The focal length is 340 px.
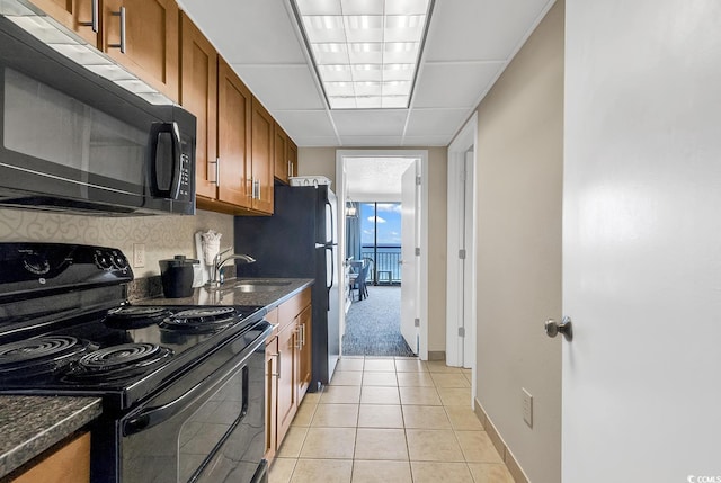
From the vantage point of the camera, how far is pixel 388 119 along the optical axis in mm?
2721

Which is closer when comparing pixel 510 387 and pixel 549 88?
pixel 549 88

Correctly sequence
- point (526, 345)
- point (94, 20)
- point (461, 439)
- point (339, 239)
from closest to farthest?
point (94, 20) < point (526, 345) < point (461, 439) < point (339, 239)

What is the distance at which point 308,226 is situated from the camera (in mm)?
2645

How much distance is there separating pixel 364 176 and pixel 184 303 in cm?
480

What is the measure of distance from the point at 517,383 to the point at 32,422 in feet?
6.00

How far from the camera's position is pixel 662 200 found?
0.63 m

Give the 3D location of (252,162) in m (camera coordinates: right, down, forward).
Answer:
(-0.71, -0.52, 2.26)

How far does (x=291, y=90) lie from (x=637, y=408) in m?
2.26

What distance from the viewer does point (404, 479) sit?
5.65 feet

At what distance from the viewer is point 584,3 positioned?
34.8 inches

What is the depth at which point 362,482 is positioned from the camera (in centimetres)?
170

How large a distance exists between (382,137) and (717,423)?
296 cm

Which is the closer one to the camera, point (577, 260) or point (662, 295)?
point (662, 295)

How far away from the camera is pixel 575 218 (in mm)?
935

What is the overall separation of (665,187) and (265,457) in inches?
69.3

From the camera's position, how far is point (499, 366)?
1990mm

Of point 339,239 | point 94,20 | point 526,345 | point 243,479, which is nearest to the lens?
point 94,20

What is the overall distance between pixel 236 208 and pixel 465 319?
92.3 inches

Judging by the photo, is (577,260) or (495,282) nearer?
(577,260)

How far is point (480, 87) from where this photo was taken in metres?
2.16

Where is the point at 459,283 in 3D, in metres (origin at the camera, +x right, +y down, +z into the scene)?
(0.96, 0.40, 3.31)

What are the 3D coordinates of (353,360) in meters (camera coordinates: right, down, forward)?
(-0.07, 1.18, 3.38)
